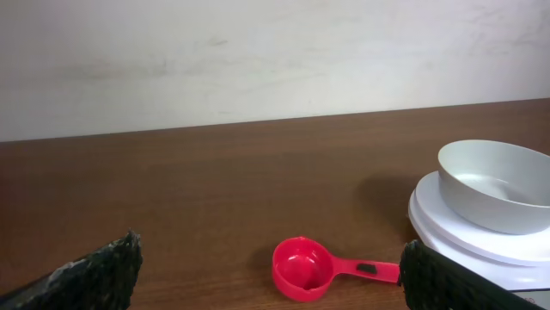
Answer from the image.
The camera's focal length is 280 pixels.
- Do I correct left or right to get aligned with the red scoop?
- For alignment with the red scoop, the direction of travel is right.
- Based on the hand-eye camera, up or down to aim at the red scoop?
- Going by the hand-eye camera, the hand must shift toward the red scoop down.
- how far ahead along the gripper direction is the white bowl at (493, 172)
(Unit: mm)
- The white bowl lies ahead of the gripper tips, along the gripper axis, by 215 millimeters.
- Left or right of the claw is the white bowl?
- For alignment with the white bowl, the direction of travel is right.
- Horizontal and vertical move so the jaws point at the scale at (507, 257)? (Unit: mm)
- Aiming the tool tip at the scale without moving forward requires 210 millimeters to the right and 120 millimeters down.
